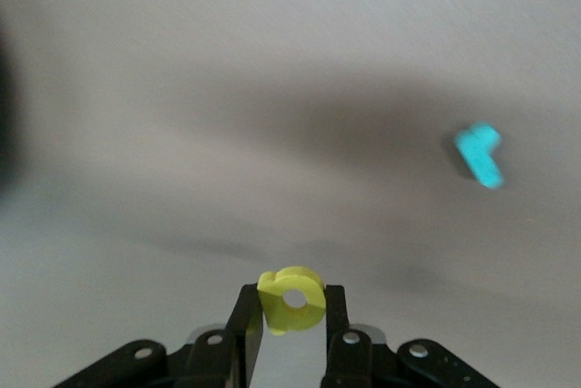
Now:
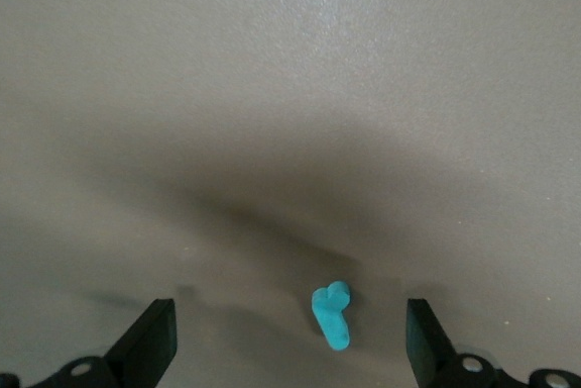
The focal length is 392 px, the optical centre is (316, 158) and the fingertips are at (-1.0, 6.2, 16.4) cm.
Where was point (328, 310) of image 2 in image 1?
[474, 149]
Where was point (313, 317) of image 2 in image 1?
[460, 157]
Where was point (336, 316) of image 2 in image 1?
[484, 156]
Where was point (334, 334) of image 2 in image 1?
[485, 173]
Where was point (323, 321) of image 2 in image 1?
[473, 160]
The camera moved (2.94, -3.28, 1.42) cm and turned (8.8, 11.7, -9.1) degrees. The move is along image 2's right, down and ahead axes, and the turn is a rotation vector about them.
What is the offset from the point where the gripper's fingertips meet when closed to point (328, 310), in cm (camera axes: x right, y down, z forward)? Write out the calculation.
Same point in image 1: (474, 149)
Lens distortion: small
With the camera's turn undone = (474, 149) rotated by (-8.8, -11.7, 9.1) degrees = (383, 226)
Parallax in y = 226 − 310 = -84 px
Pixels from centre = 226 − 158 = 68 px
Depth = (focal length × move down − pixels from centre × move ahead) ÷ parallax = (392 × (-3.28) − 68 × 1.42) ÷ (-84) = (-1285.76 − 96.56) ÷ (-84) = -1382.32 ÷ (-84) = 16.5 cm
Right of the camera = (x − centre x) × depth ÷ focal length = (328 − 316) × 16.5 ÷ 392 = 0.5 cm
Down from the camera = (y − centre y) × depth ÷ focal length = (310 − 158) × 16.5 ÷ 392 = 6.4 cm
Offset = (right, down, depth) − fingertips = (0.5, 6.4, 16.5) − (-1.0, 6.2, 16.4) = (1.5, 0.2, 0.1) cm
If I closed now, would that point be between the fingertips? yes
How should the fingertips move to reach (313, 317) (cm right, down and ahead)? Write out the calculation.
Same point in image 1: (460, 157)
Lens distortion: small
With the camera's turn undone = (460, 157) rotated by (-8.8, -11.7, 9.1) degrees = (370, 232)
Parallax in y = 232 − 317 = -85 px
Pixels from centre = 232 − 158 = 74 px
Depth = (focal length × move down − pixels from centre × move ahead) ÷ parallax = (392 × (-3.28) − 74 × 1.42) ÷ (-85) = (-1285.76 − 105.08) ÷ (-85) = -1390.84 ÷ (-85) = 16.4 cm
Right of the camera = (x − centre x) × depth ÷ focal length = (313 − 316) × 16.4 ÷ 392 = -0.1 cm
Down from the camera = (y − centre y) × depth ÷ focal length = (317 − 158) × 16.4 ÷ 392 = 6.7 cm
Offset = (right, down, depth) − fingertips = (-0.1, 6.7, 16.4) − (-1.0, 6.2, 16.4) = (0.9, 0.5, 0.0) cm
If I closed now, would that point be between the fingertips? yes
